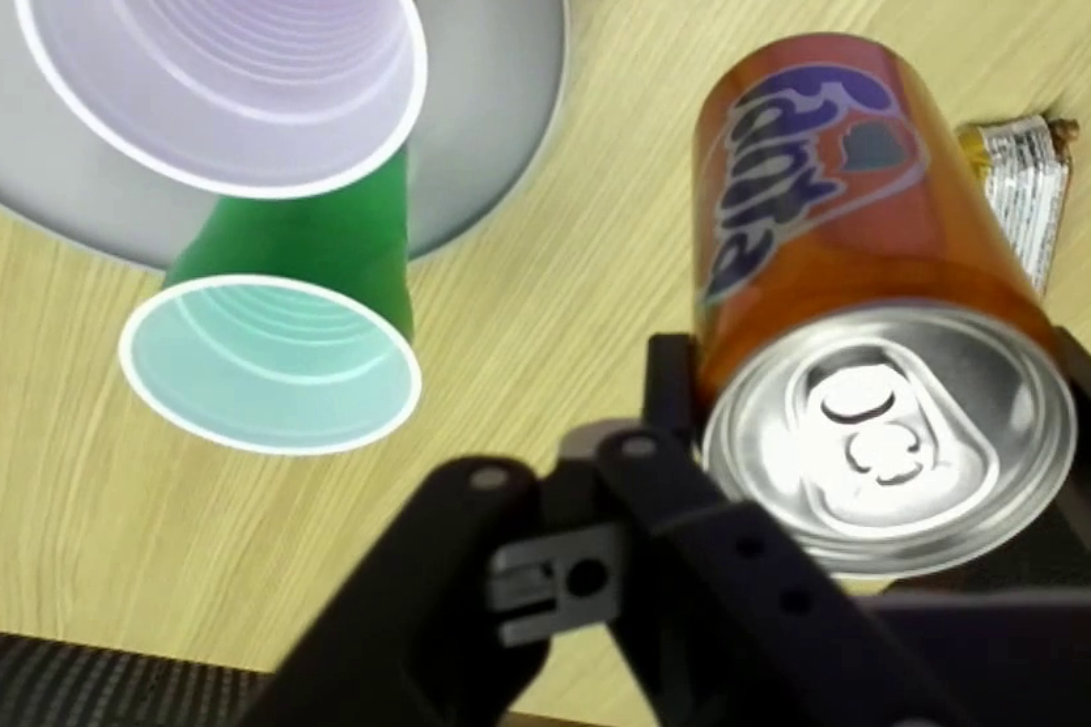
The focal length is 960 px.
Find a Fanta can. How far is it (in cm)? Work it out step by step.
Location: (886, 402)
Edge pixels: (697, 388), (1003, 236)
Apparent size = sqrt((1003 - 697)**2 + (388 - 236)**2) = 342 px
Real size ~ 5.3 cm
Distance = focal length * real size / apparent size = 960 * 5.3 / 342 = 14.9 cm
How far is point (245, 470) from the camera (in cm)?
54.8
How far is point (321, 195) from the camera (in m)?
0.33
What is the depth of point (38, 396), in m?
0.49
